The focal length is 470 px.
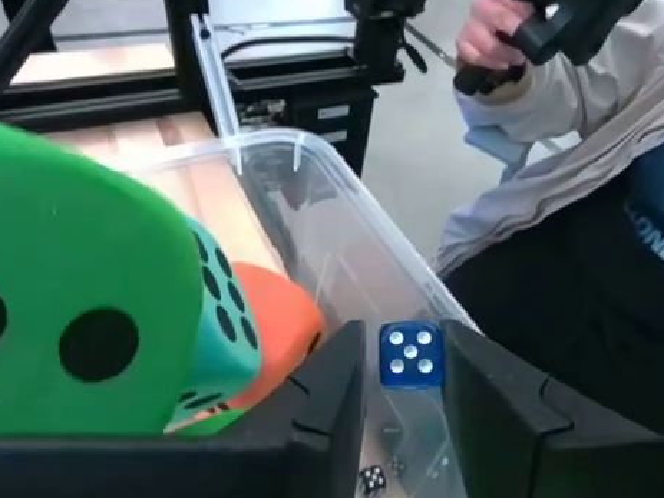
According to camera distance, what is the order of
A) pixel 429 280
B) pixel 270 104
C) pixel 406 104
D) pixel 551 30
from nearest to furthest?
pixel 429 280 < pixel 551 30 < pixel 270 104 < pixel 406 104

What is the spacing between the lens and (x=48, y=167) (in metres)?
0.100

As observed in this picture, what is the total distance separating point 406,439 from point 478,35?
341 millimetres

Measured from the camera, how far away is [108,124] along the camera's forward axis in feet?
1.710

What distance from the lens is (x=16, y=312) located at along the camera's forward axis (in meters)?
0.096

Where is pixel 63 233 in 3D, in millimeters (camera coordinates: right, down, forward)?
(-57, -3, 102)

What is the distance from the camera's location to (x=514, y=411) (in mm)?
64

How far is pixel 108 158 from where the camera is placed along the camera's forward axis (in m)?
0.482

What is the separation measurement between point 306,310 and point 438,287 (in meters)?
0.095

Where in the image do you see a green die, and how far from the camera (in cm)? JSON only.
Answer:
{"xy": [15, 266], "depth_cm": 9.5}

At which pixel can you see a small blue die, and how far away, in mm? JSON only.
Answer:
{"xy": [410, 355], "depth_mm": 104}

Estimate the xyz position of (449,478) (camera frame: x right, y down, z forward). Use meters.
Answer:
(0.058, 0.114, 0.224)

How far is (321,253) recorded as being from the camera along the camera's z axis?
30.0cm

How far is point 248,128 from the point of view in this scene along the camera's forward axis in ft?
1.957

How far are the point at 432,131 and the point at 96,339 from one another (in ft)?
5.942

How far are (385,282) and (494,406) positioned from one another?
172 millimetres

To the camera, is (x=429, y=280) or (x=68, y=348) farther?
(x=429, y=280)

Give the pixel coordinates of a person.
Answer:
(646,237)

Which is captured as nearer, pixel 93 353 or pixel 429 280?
pixel 93 353

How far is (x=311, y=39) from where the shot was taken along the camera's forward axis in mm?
667
